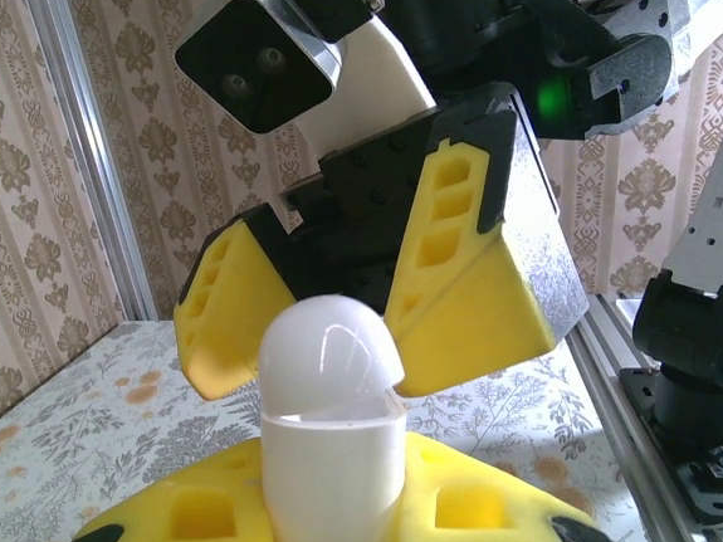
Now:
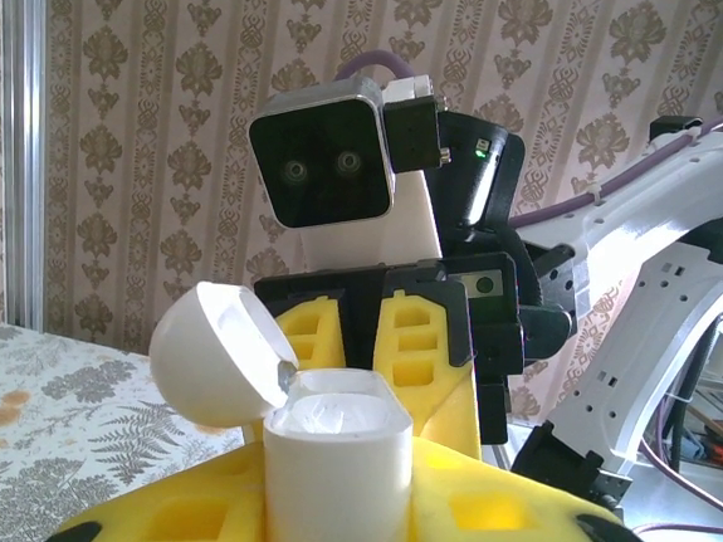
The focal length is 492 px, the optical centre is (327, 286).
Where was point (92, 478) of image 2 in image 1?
[228, 427]
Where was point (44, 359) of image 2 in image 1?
[165, 341]
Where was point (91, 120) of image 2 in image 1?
[142, 116]
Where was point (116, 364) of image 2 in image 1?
hidden
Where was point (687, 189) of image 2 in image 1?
out of view
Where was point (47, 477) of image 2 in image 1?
[190, 433]
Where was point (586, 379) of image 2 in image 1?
[700, 211]
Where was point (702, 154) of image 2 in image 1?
out of view
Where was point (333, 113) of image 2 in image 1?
moved
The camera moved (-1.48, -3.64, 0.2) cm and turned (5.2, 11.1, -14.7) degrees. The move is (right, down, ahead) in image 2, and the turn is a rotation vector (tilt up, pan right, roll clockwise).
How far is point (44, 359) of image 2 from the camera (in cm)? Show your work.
Same point in image 1: (165, 341)
Lens distortion: small
With the camera's turn undone = (165, 341) rotated by (-5.2, -11.1, 14.7) degrees = (33, 333)
Shift in y = 333 − 359 = -26 px
Pixels from centre = 333 − 286 = 47 px
Depth = (focal length × move down − pixels from centre × move ahead) ÷ shift = (492 × (-3.64) − 47 × 0.2) ÷ (-26) = (-1790.88 − 9.4) ÷ (-26) = -1800.28 ÷ (-26) = 69.2 cm
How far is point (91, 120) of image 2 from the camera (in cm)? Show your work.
Same point in image 1: (142, 116)
Lens distortion: small
With the camera's turn undone = (142, 116) rotated by (-5.2, -11.1, 14.7) degrees = (81, 96)
Shift in y = 96 − 120 = -24 px
Pixels from centre = 96 − 286 = -190 px
Depth = (focal length × move down − pixels from centre × move ahead) ÷ shift = (492 × (-3.64) − (-190) × 0.2) ÷ (-24) = (-1790.88 − (-38)) ÷ (-24) = -1752.88 ÷ (-24) = 73.0 cm
